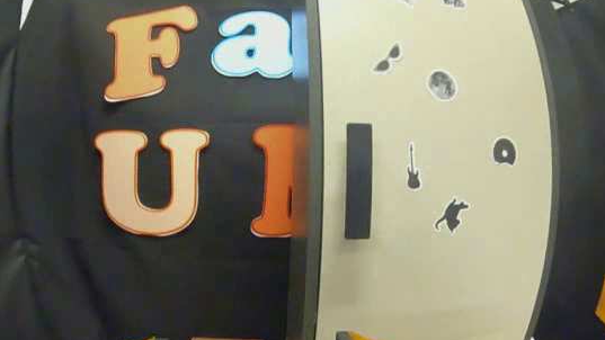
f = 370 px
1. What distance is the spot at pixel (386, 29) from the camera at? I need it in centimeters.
~45.4 centimeters
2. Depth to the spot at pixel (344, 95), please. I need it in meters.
~0.448 meters
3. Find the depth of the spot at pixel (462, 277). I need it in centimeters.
~45.2 centimeters
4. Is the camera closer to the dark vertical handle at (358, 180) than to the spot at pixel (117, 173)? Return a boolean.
True
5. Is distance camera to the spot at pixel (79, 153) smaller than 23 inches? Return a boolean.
False
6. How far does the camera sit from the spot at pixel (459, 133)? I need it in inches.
~18.0 inches
